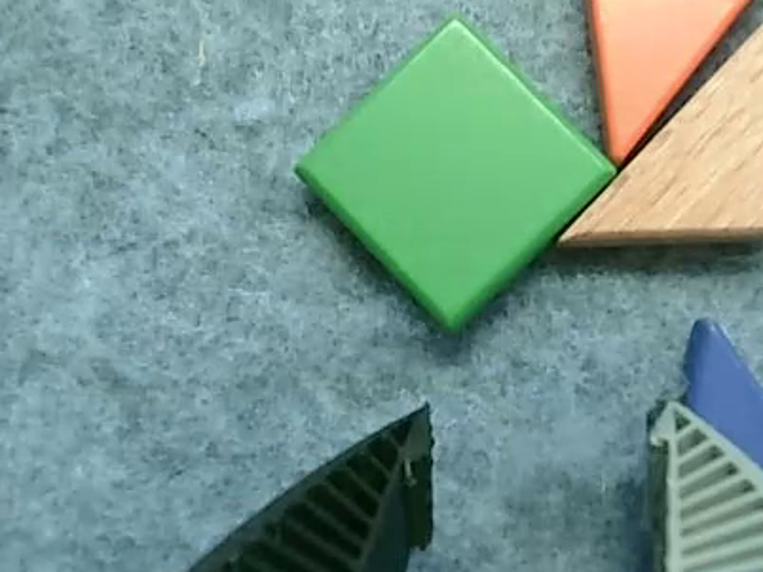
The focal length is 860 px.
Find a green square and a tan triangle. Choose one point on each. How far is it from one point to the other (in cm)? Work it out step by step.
Green square: at (456, 173), depth ≈ 12.8 cm
Tan triangle: at (708, 179), depth ≈ 12.7 cm
Offset across the image ≈ 3.7 cm
Depth offset = 12.8 − 12.7 = 0.1 cm
Distance = √(offset across the image² + depth offset²) = √(3.7² + 0.1²) = 3.7 cm
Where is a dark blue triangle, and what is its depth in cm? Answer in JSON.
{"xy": [725, 394], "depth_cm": 12.4}
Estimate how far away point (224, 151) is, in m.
0.139
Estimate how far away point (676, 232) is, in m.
0.127
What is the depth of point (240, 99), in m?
0.140
